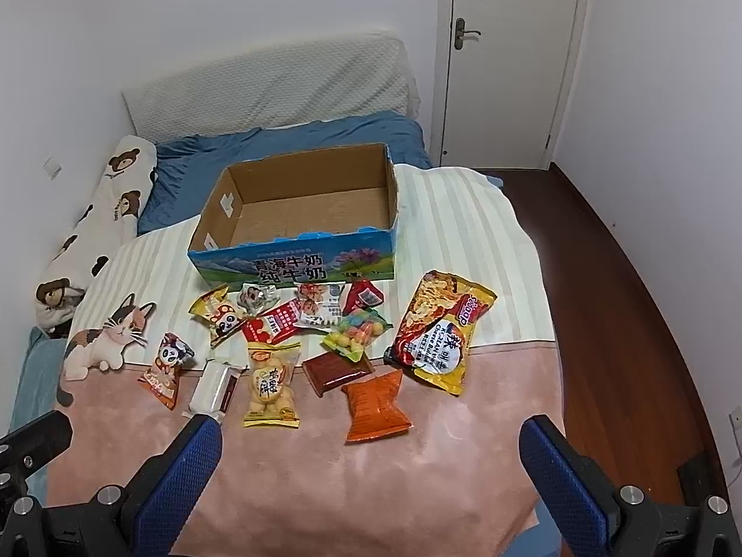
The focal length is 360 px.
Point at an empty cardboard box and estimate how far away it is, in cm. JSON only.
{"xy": [303, 209], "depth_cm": 69.0}
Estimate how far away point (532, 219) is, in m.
1.873
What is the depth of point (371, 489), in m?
0.431
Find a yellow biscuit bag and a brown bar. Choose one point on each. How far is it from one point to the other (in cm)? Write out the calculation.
Yellow biscuit bag: pixel (269, 384), depth ≈ 50.0 cm
Brown bar: pixel (336, 372), depth ≈ 51.3 cm
Difference across the image ≈ 10.0 cm
Depth difference = 51.3 - 50.0 = 1.3 cm
Distance = √(difference across the image² + depth difference²) = √(10.0² + 1.3²) = 10.1 cm
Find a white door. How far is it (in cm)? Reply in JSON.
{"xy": [512, 47], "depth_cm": 144.4}
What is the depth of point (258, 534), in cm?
41.6
